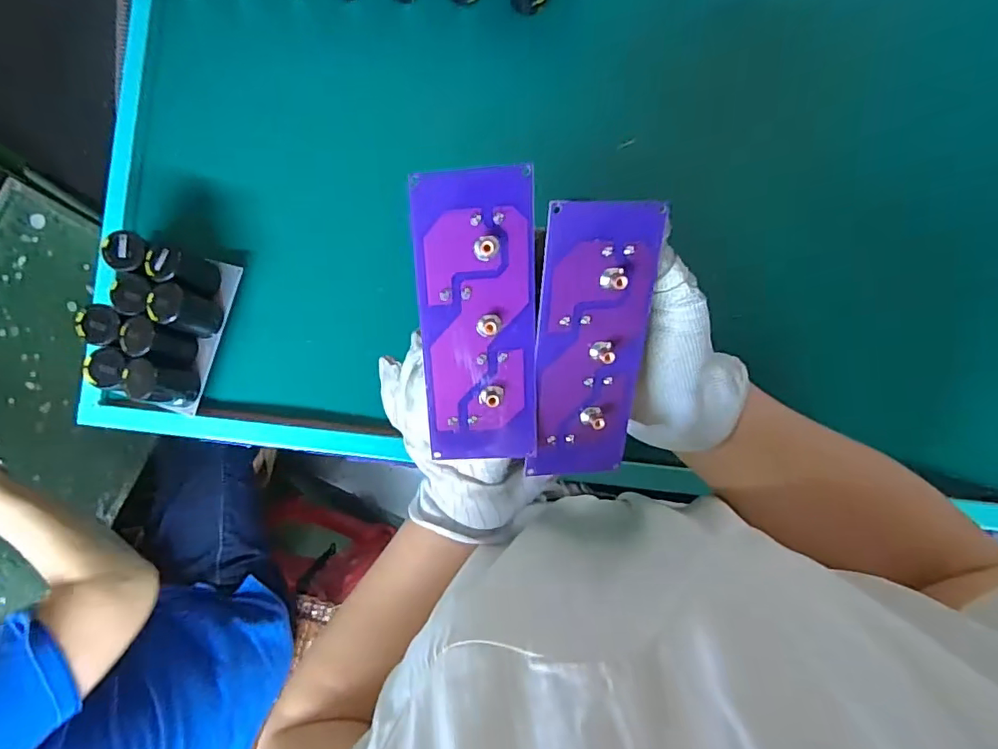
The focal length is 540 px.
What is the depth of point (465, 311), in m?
0.25
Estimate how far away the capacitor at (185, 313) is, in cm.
45.3
